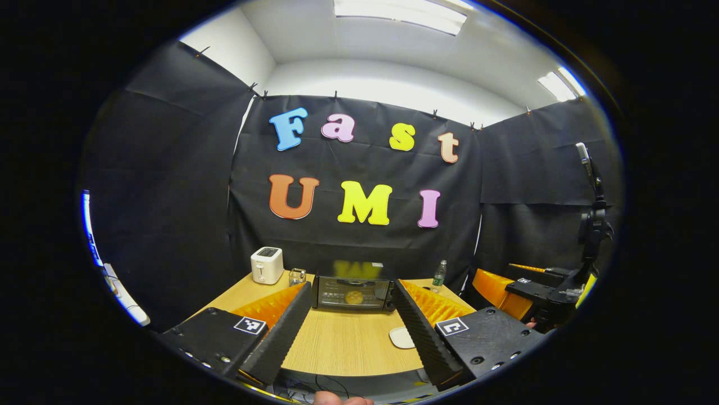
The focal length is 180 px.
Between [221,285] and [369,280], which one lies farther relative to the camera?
[221,285]

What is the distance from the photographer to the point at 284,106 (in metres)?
1.002

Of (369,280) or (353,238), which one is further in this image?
(353,238)

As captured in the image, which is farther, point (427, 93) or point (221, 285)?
point (427, 93)

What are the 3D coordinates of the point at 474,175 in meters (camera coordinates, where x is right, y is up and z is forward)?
(0.867, 0.271, 1.116)

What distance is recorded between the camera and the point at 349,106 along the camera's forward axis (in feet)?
3.540

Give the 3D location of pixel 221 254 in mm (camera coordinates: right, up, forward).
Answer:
(-838, -328, 828)

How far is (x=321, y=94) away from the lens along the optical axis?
1060 millimetres

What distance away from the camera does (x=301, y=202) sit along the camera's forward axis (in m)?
1.037

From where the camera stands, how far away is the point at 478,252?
1013 millimetres

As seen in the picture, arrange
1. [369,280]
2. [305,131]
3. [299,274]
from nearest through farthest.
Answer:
1. [369,280]
2. [299,274]
3. [305,131]

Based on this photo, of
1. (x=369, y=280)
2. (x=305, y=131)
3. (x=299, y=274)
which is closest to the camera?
(x=369, y=280)

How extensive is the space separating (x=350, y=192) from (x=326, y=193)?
149 millimetres

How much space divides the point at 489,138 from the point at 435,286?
1167 millimetres

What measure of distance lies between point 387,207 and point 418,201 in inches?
8.24

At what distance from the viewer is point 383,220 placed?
3.574 feet

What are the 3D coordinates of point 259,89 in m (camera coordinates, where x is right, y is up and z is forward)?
(-0.794, 1.073, 0.976)

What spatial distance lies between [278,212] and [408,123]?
3.602 feet

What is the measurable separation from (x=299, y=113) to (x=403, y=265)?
1.353 metres

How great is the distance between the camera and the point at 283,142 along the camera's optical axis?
101.5 cm

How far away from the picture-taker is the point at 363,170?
42.83 inches

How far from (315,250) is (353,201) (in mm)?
408

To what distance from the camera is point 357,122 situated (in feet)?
3.556
